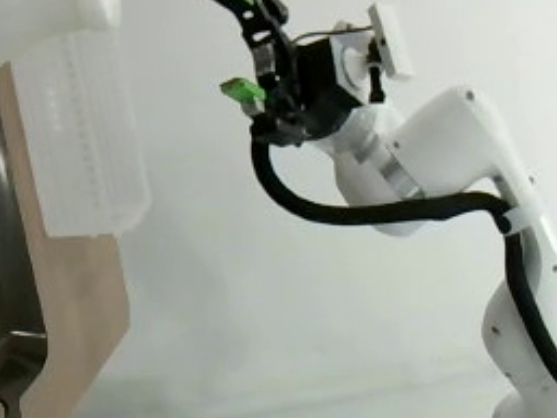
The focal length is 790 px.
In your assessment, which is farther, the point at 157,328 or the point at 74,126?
the point at 157,328

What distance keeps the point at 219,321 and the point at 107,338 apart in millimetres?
952

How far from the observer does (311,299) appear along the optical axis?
6.061 feet

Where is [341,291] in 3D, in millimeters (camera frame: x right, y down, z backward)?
(150, 191, -1842)

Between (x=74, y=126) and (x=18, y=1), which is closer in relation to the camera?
(x=18, y=1)

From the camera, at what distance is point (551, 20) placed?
65.25 inches

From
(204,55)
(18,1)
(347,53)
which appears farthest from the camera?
(204,55)

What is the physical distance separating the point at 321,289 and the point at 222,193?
32.3 centimetres

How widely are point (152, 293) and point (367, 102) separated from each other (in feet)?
4.001

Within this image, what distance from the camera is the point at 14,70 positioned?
744 millimetres

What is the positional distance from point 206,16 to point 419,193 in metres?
1.071

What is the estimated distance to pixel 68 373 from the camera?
2.477 feet

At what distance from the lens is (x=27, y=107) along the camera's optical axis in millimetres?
751

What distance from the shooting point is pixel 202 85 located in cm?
173.8

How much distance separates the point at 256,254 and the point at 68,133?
110.2 cm

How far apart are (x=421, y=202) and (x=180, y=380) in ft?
4.259

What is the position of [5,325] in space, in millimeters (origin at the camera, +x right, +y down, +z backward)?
(-226, 95, -619)

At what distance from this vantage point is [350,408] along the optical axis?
6.232 feet

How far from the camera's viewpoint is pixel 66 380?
752 mm

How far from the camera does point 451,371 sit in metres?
1.869

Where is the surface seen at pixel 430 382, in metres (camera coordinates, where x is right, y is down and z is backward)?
(0.379, 0.415, -1.877)

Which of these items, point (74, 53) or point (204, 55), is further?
point (204, 55)

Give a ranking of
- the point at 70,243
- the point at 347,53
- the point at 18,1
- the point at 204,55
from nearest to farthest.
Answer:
1. the point at 18,1
2. the point at 347,53
3. the point at 70,243
4. the point at 204,55
